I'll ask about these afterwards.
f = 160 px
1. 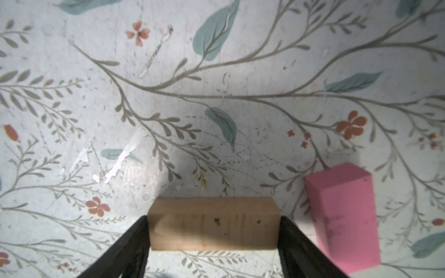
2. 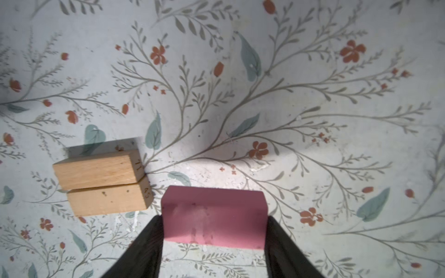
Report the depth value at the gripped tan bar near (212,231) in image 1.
3.5 inches
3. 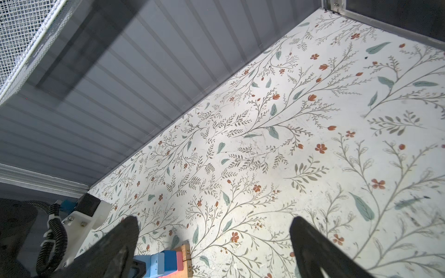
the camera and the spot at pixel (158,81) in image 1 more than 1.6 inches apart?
yes
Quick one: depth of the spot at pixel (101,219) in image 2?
6.5 inches
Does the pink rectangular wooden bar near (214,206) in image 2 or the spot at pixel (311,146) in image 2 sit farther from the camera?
the spot at pixel (311,146) in image 2
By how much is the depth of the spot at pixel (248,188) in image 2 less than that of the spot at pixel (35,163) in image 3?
19.3 inches
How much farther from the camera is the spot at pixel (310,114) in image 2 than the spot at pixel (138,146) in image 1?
1.1 inches
